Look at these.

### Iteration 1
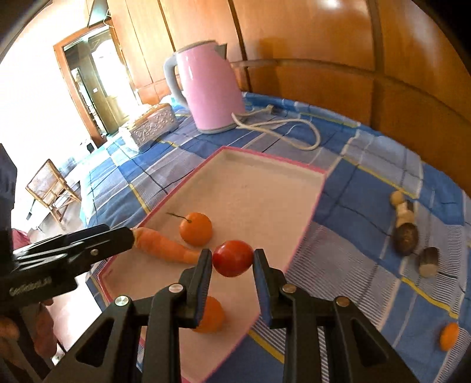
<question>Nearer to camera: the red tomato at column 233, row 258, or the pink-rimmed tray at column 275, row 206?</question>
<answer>red tomato</answer>
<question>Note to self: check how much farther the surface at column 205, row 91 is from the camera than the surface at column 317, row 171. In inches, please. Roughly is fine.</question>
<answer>5</answer>
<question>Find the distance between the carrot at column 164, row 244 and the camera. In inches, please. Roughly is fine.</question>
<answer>8</answer>

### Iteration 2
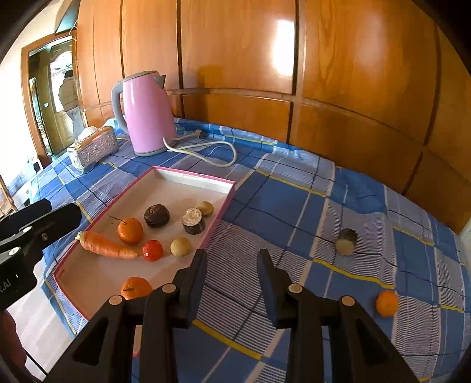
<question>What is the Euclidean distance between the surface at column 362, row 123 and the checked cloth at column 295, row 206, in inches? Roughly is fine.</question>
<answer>12</answer>
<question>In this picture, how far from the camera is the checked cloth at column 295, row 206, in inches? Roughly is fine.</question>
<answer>13</answer>
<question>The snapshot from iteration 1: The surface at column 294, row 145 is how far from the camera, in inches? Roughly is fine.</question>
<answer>13</answer>
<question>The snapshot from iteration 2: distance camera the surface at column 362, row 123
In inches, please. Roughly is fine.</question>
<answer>13</answer>
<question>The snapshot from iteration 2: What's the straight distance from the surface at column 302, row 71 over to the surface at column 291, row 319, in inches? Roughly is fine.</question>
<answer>19</answer>
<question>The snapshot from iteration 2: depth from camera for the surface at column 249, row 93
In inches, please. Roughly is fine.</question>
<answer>17</answer>
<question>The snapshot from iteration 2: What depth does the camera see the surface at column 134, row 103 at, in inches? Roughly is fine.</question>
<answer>15</answer>
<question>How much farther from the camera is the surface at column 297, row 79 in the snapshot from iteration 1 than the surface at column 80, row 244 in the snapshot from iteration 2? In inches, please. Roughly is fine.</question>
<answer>6</answer>
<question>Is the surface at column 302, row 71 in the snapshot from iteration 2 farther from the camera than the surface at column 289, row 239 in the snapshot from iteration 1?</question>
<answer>Yes.</answer>
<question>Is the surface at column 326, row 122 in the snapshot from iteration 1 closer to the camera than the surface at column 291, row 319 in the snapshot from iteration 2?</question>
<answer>No.</answer>
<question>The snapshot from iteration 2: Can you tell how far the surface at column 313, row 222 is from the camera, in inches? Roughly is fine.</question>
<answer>12</answer>
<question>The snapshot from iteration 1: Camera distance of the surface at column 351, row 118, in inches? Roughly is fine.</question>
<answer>13</answer>
